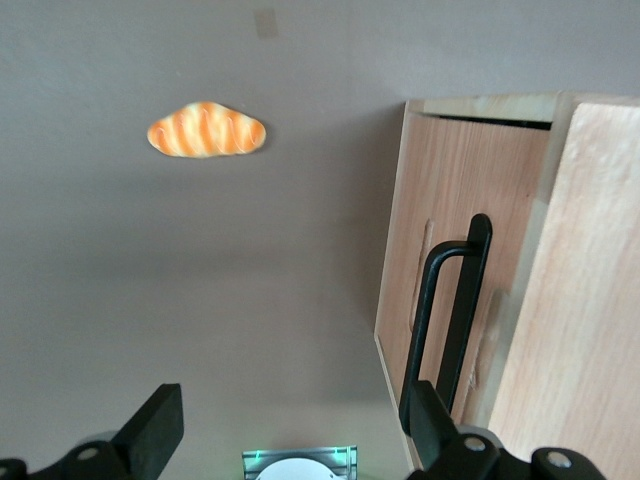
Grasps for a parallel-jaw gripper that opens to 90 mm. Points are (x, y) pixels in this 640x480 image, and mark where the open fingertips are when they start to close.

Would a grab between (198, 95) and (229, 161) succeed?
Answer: Yes

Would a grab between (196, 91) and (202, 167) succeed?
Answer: Yes

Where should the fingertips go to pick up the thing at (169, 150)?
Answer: [[203, 94], [214, 163]]

